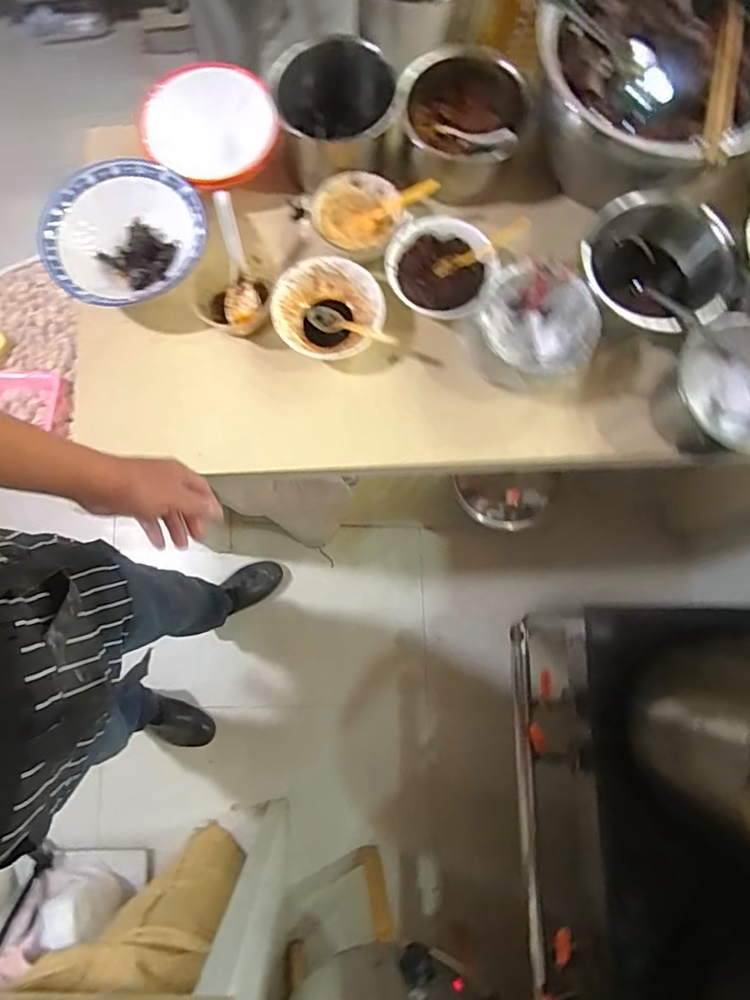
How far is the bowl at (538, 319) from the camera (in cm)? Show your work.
Edges: (475, 318), (602, 318)
True span ~ 15.3 cm
Span in pixels = 602 - 475 = 127 px
Focal length ~ 560 px
Depth = focal length * true span / span in pixels = 560 * 15.3 / 127 = 67.5 cm
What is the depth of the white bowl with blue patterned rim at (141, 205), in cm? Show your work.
Edges: (37, 233), (208, 233)
True span ~ 20.7 cm
Span in pixels = 208 - 37 = 171 px
Depth = focal length * true span / span in pixels = 560 * 20.7 / 171 = 67.8 cm
